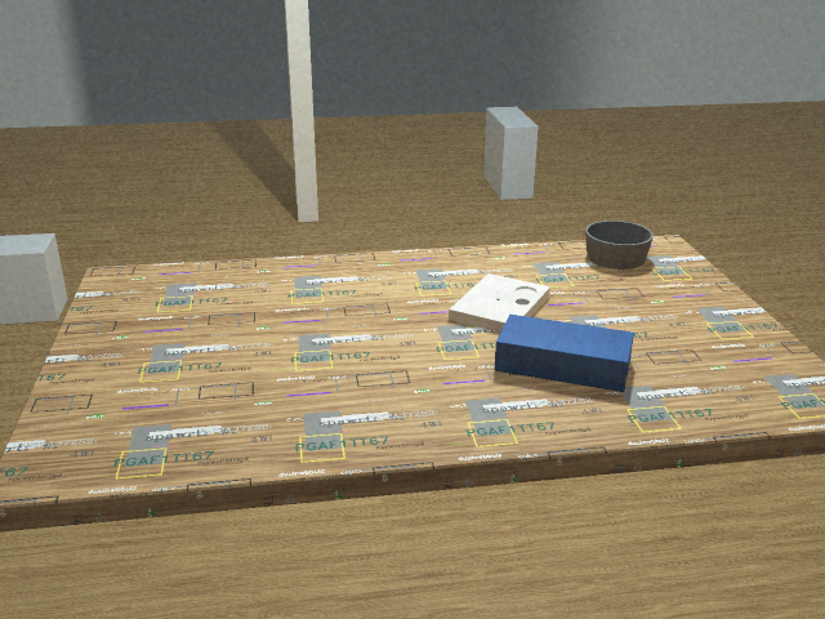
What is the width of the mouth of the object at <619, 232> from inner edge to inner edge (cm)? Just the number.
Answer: 9.1
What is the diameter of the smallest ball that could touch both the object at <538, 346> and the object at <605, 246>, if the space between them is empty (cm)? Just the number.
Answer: 25.7
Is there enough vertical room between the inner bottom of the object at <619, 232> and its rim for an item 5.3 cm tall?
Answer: no
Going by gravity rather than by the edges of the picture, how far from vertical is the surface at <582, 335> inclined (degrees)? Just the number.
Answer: 90
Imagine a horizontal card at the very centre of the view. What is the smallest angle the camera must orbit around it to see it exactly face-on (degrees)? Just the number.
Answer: 63
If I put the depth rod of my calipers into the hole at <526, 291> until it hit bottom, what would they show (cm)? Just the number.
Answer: 0.4
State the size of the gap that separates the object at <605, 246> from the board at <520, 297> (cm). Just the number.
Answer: 13.3
